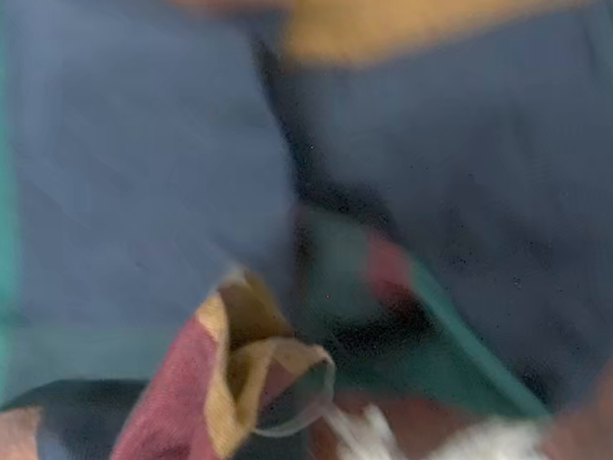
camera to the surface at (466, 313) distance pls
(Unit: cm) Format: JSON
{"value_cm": 17.6}
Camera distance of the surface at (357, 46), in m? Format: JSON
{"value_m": 0.191}
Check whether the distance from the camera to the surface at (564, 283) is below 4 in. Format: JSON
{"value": false}
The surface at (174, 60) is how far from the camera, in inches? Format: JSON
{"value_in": 6.9}
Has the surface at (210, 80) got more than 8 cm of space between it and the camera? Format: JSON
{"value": true}
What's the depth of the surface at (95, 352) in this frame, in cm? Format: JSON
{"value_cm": 19.0}
